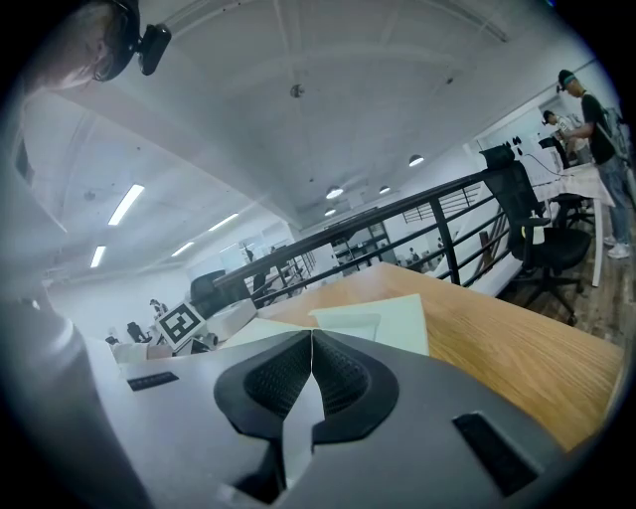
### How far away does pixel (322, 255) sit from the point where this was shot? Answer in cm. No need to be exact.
733 centimetres

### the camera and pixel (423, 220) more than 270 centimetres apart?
yep

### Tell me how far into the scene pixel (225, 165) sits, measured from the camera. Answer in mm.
1402 millimetres

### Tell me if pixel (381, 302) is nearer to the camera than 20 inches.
yep

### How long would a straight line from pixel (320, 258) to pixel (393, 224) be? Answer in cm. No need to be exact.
419 centimetres

